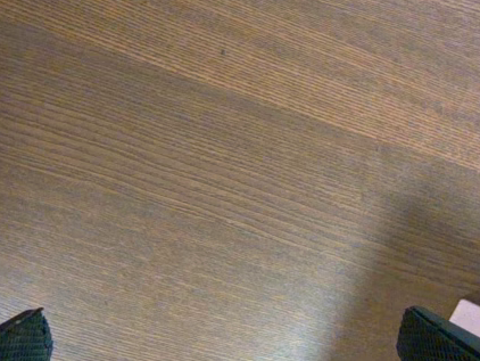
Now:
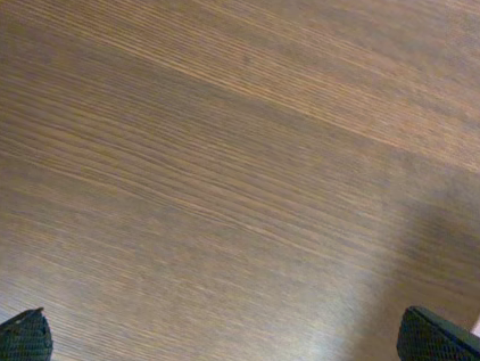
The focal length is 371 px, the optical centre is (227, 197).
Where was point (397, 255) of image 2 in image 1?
[376, 245]
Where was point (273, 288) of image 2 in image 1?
[254, 281]
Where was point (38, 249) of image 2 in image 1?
[14, 249]
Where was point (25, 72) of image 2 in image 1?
out of view
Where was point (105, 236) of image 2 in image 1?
[83, 233]
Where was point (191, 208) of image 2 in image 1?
[170, 204]
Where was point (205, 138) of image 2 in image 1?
[182, 132]
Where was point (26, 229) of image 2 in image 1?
[2, 228]
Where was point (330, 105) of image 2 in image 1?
[307, 97]
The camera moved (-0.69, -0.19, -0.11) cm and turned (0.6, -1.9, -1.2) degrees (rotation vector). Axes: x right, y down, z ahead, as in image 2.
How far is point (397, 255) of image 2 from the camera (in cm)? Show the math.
Same point in image 1: (376, 245)
Lens distortion: small
With the camera's turn undone = (376, 245) rotated by (-0.6, 1.9, 1.2) degrees = (390, 253)
Disparity in x = 390 - 397 = -7 px, too small to triangulate
Depth by eye: about 30.3 cm
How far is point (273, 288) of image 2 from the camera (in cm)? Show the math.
Same point in image 1: (254, 281)
Lens distortion: small
With the camera's turn undone = (254, 281) rotated by (-0.6, 1.9, 1.2) degrees = (265, 286)
Disparity in x = 265 - 273 = -8 px, too small to triangulate
Depth by eye: about 30.3 cm
